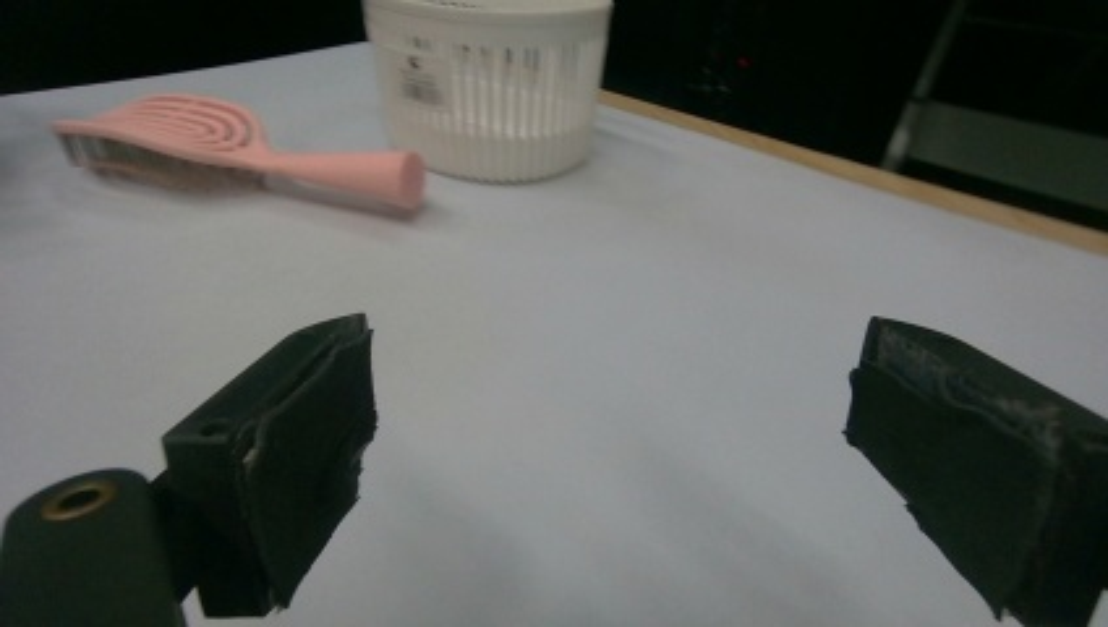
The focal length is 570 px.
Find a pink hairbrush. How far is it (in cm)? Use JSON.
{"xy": [179, 139], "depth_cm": 31.9}
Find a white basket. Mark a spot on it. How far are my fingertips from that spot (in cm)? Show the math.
Where the fingertips would meet: at (598, 346), depth ≈ 11.2 cm
White basket: at (489, 64), depth ≈ 31.2 cm
Forward = object depth - fingertip depth = 31.2 - 11.2 = 20.0 cm
Right of the fingertips ≈ -4.4 cm
Down from the fingertips ≈ -14.4 cm
Straight-line distance = sqrt(forward^2 + right^2 + down^2) = sqrt(20.0^2 + (-4.4)^2 + (-14.4)^2) = 25.0 cm
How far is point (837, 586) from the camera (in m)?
0.161
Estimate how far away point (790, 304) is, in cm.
27.3
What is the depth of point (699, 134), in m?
0.457
